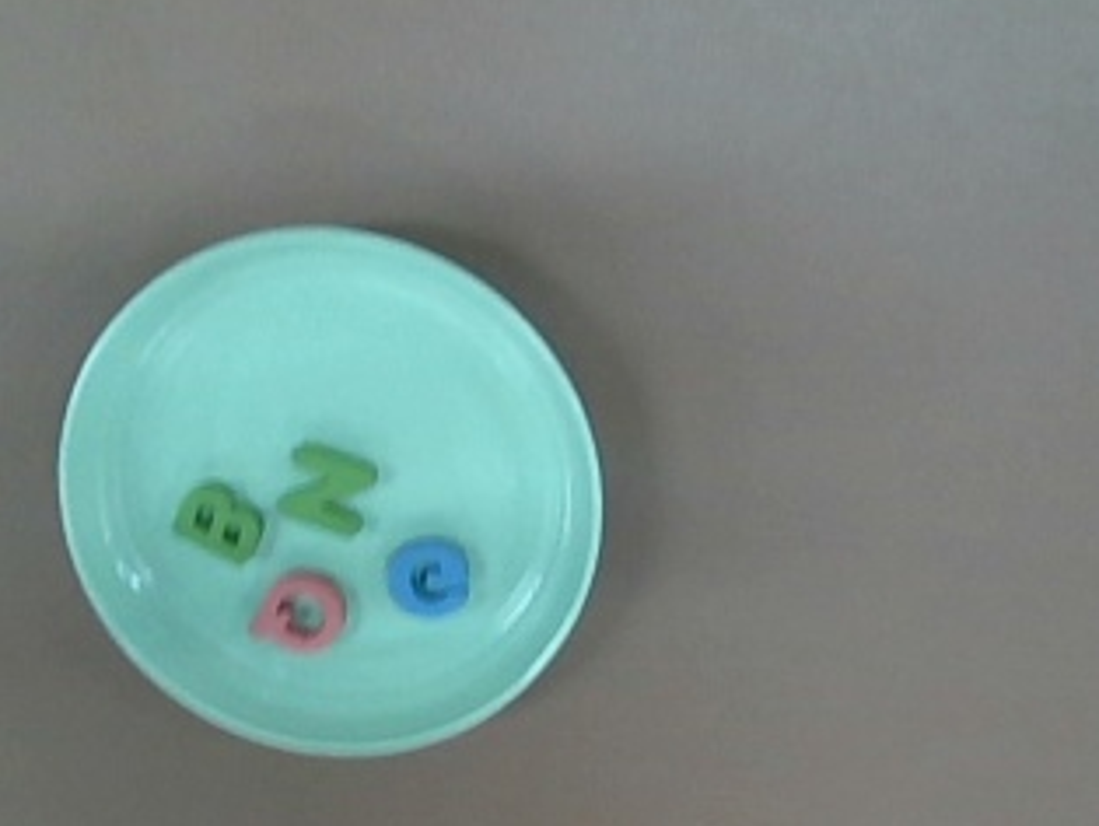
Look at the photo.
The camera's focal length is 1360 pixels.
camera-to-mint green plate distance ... 19.5 in
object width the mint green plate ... 7.8 in
